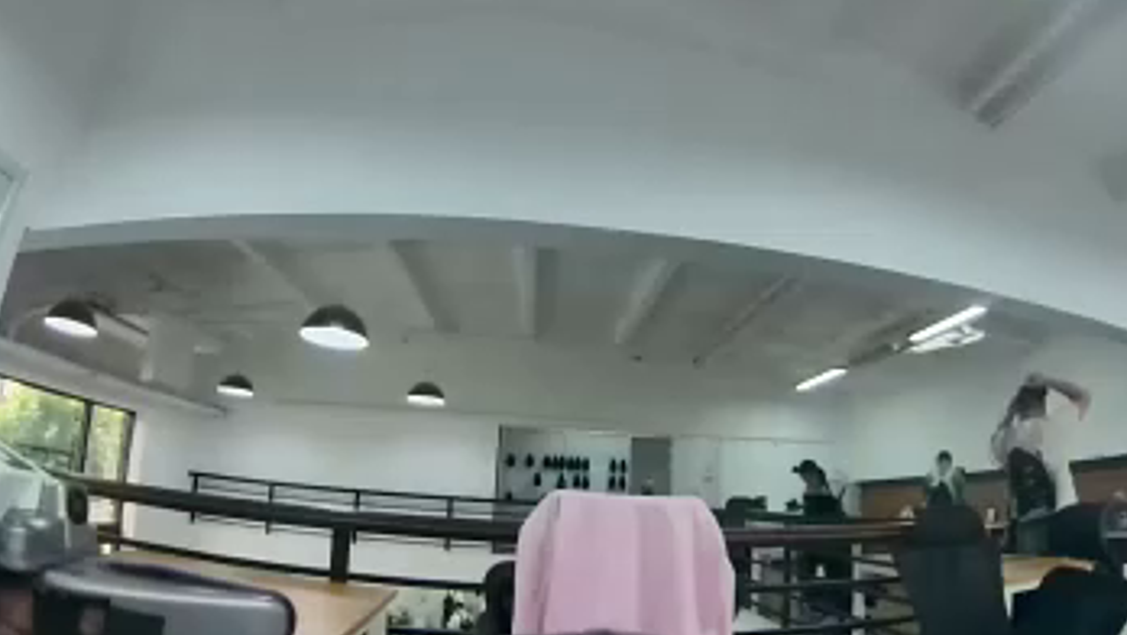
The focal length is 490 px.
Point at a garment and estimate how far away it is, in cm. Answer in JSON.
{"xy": [626, 568], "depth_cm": 82.7}
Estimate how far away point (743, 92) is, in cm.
227.0
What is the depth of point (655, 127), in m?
2.153
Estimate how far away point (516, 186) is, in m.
2.000
